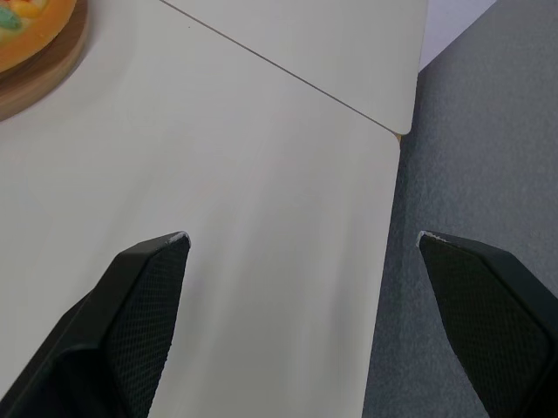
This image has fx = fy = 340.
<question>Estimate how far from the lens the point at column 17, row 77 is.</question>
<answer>166 mm</answer>
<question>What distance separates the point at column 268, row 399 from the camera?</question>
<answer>166 mm</answer>
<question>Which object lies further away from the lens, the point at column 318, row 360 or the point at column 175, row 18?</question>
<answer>the point at column 175, row 18</answer>
